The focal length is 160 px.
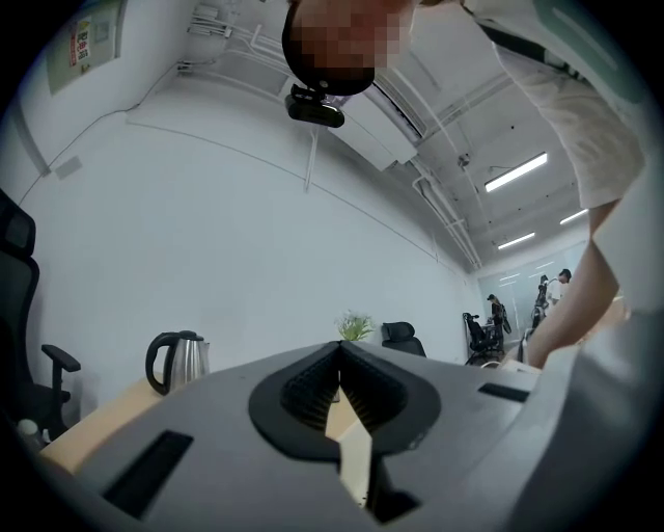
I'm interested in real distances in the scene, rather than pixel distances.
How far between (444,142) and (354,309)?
2869 mm

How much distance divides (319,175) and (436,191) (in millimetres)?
1671

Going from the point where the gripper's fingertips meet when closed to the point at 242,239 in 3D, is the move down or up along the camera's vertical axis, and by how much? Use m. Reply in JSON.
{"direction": "up", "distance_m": 0.199}

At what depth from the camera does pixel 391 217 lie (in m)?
1.853

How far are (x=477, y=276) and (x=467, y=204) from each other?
9.532 feet

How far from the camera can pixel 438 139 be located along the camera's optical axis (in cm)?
176.8

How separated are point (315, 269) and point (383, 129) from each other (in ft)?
5.182

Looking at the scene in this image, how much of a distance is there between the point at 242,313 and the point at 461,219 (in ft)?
10.979

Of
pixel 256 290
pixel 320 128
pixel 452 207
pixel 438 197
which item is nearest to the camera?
pixel 256 290

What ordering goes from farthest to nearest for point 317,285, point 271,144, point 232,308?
point 271,144
point 317,285
point 232,308

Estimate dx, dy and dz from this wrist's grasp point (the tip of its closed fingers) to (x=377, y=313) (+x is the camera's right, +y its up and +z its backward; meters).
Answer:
(0.335, -0.311, -1.074)

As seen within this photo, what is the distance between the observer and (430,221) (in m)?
2.929

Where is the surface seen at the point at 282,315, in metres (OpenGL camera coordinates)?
(-0.262, -0.250, -0.771)

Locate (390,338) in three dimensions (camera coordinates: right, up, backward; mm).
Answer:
(436, -545, -1103)

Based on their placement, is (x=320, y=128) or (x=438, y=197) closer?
(x=320, y=128)

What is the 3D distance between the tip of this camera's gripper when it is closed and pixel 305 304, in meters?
0.787

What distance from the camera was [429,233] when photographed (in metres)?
2.626

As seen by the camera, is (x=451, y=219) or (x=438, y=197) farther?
(x=451, y=219)

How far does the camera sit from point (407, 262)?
1738 millimetres

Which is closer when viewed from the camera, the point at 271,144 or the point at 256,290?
the point at 256,290

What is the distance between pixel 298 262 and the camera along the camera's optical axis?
917 millimetres

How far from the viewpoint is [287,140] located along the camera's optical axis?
118.9cm

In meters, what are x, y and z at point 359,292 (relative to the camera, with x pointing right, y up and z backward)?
(0.191, -0.189, -1.140)

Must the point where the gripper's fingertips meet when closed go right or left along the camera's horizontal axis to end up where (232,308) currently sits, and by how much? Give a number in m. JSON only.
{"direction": "left", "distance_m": 0.471}

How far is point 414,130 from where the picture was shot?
1.258 meters

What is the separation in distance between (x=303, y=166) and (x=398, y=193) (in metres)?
1.755

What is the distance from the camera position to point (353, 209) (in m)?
1.412
